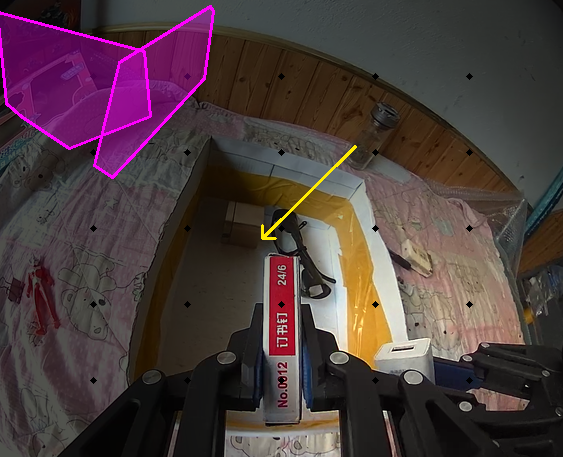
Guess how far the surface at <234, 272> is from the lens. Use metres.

0.313 m.

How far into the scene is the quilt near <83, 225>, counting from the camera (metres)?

0.276 m.

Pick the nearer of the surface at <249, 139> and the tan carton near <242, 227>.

The tan carton near <242, 227>.

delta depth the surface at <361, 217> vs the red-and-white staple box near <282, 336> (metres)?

0.237 m.

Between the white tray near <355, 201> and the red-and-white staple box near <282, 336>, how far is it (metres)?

0.293 m.

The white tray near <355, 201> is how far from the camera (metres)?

0.346 m.

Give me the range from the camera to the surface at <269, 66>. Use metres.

0.506 m.

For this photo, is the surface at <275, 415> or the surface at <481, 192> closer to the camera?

The surface at <275, 415>.

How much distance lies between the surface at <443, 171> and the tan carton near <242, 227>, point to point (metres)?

0.723 m.

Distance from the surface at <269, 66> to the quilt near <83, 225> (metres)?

0.525 m.

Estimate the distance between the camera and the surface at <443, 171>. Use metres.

0.674 m.

